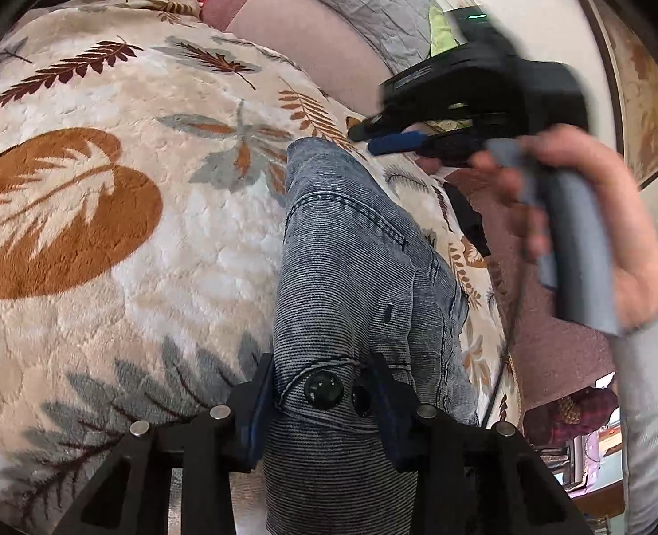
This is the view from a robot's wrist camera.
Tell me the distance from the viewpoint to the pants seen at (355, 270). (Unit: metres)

The pants seen at (355, 270) sits about 0.139 metres away.

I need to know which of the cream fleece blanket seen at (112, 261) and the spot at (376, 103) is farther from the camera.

The farther one is the spot at (376, 103).

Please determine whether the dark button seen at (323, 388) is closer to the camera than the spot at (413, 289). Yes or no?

yes

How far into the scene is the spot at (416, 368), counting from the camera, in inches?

Around 5.5 inches.

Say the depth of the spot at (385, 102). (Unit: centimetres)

That's 15.1 centimetres.

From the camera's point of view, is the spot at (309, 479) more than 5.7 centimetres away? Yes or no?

yes

